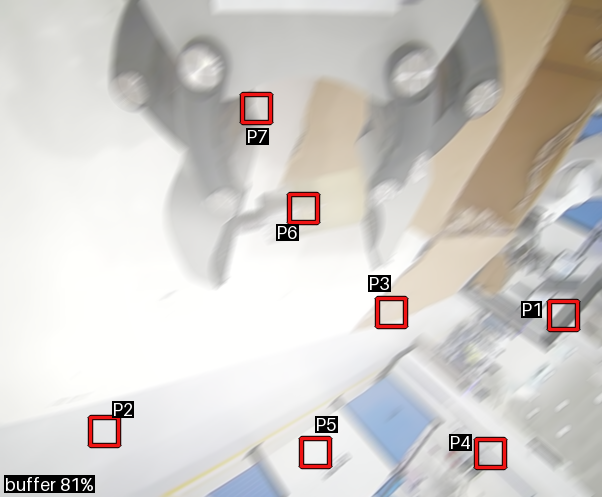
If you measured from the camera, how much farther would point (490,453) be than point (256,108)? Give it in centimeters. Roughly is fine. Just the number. 325
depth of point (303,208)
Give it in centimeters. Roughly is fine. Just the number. 12
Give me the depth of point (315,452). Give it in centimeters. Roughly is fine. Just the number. 281
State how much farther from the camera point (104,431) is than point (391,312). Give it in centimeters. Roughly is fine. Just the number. 96
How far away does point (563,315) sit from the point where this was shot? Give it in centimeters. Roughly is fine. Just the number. 110
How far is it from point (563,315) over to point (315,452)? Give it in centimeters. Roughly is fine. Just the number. 264
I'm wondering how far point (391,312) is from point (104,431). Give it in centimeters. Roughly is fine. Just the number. 161
